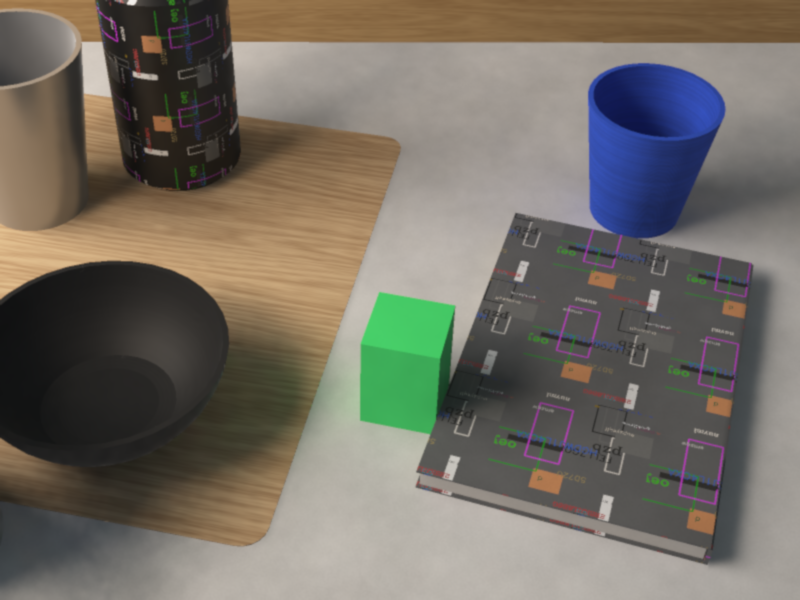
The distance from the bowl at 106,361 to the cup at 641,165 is 31 centimeters.
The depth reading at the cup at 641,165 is 66 centimeters.
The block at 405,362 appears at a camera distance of 56 centimeters.
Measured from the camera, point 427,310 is 57 centimeters away.
